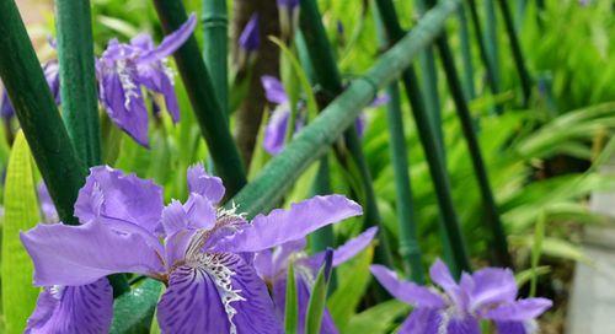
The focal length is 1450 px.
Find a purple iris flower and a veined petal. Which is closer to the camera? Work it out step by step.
Purple iris flower: at (138, 75), depth: about 79.6 cm
Veined petal: at (86, 253), depth: about 57.3 cm
Depths: 57.3 < 79.6
Answer: veined petal
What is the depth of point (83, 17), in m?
0.706
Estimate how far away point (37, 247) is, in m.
0.560
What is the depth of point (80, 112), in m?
0.692
